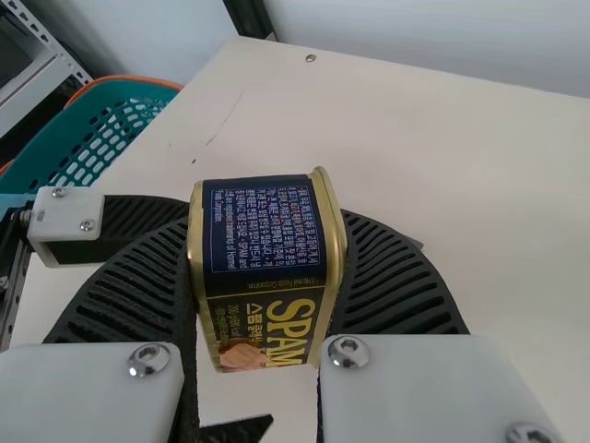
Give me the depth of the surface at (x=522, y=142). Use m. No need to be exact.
0.34 meters

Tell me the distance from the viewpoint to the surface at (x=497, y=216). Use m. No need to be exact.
0.31 meters

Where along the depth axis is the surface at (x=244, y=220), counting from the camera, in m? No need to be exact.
0.11 meters

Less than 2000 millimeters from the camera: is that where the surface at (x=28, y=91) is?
Yes

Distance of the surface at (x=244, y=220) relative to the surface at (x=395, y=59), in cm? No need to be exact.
45 centimeters

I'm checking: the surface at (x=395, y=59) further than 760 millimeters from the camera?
No

